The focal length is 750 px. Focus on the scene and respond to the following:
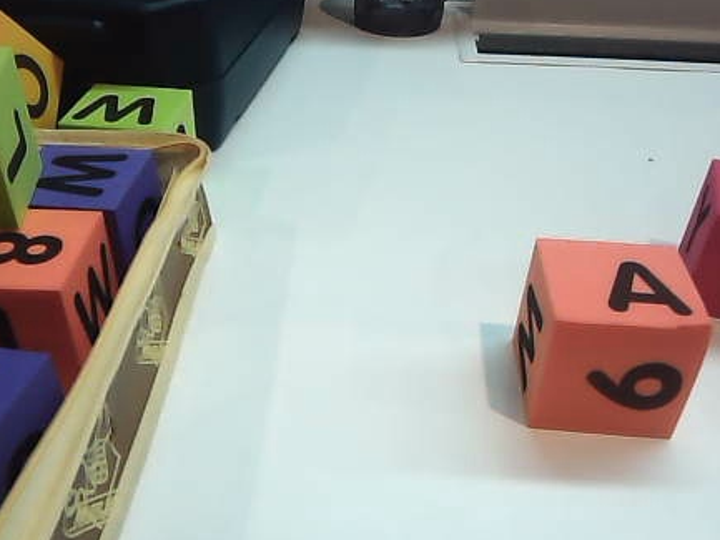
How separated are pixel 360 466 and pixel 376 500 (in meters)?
0.016

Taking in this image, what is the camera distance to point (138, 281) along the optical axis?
264mm

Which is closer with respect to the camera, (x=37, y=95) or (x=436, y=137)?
(x=37, y=95)

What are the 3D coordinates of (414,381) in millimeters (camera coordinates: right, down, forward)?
(22, 44, 295)

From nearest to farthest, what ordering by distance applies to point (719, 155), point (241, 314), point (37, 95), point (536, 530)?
point (536, 530) → point (241, 314) → point (37, 95) → point (719, 155)

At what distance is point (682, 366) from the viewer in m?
0.258

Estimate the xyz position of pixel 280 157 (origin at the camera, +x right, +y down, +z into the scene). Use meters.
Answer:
(-0.047, -0.067, 0.448)

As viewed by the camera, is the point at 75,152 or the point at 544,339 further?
the point at 75,152

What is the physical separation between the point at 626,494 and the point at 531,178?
0.728ft

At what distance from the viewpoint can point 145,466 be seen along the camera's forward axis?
25.5 centimetres

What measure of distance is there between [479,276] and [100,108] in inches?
7.99

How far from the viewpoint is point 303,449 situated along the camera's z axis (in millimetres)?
264

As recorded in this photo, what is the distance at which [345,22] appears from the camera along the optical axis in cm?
65.4

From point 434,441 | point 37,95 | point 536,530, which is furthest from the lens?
point 37,95

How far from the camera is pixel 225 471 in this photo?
25.4 cm

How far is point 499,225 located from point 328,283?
10.3 centimetres

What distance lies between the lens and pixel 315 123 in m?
0.487

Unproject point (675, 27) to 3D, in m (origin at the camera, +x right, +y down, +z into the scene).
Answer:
(0.264, -0.203, 0.665)

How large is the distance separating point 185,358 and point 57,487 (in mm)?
114

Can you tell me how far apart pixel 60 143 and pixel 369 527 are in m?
0.226

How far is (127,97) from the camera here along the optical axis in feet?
1.263

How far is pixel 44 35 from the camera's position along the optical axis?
0.387m

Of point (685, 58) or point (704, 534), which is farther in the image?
point (685, 58)
